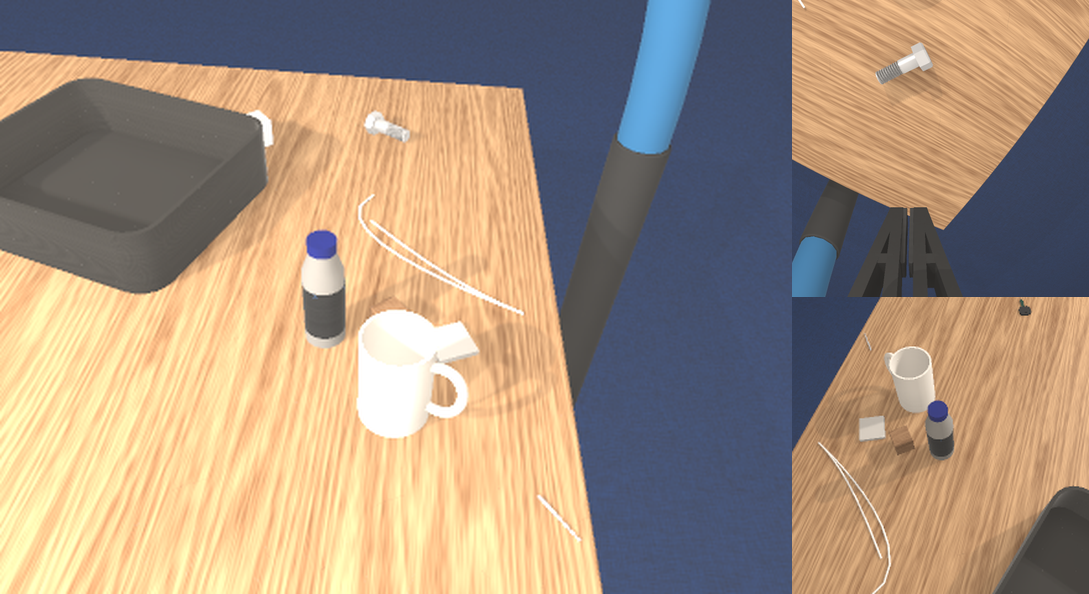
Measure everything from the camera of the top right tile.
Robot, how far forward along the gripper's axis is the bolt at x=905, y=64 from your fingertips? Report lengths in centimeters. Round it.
Around 26 centimeters forward.
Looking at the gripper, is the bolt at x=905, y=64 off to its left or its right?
Left, no doubt.
